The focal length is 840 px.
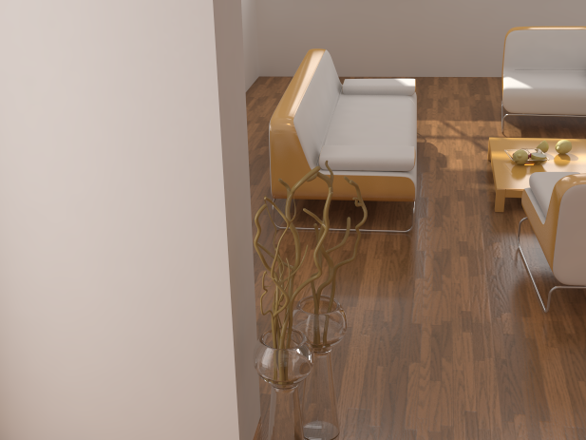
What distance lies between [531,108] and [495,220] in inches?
67.2

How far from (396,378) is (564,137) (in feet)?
11.6

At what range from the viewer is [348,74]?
837cm

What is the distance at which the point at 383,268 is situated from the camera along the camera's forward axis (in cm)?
442

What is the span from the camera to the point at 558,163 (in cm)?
539

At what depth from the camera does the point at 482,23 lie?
26.2 ft

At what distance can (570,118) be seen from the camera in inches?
269

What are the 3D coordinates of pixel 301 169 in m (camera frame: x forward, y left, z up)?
(4.76, -0.05, 0.28)

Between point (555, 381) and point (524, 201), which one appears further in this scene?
point (524, 201)

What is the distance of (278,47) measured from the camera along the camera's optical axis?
8377mm

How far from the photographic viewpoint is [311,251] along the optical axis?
4641mm

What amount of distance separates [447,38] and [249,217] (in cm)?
570

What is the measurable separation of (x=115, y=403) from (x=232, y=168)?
3.13ft

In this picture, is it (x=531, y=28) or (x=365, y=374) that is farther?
(x=531, y=28)

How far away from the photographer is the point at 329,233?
4.86 meters

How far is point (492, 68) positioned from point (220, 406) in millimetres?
6071

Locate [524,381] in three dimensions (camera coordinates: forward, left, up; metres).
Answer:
(3.44, -0.93, -0.65)

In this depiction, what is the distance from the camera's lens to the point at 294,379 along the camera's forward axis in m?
2.70

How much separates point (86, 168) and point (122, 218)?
0.19 meters

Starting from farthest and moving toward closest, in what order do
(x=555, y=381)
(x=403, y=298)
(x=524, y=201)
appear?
(x=524, y=201) → (x=403, y=298) → (x=555, y=381)

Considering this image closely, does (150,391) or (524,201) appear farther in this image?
(524,201)

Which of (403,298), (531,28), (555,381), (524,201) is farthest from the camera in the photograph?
(531,28)

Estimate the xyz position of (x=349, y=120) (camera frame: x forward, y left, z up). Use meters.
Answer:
(5.67, -0.38, 0.66)
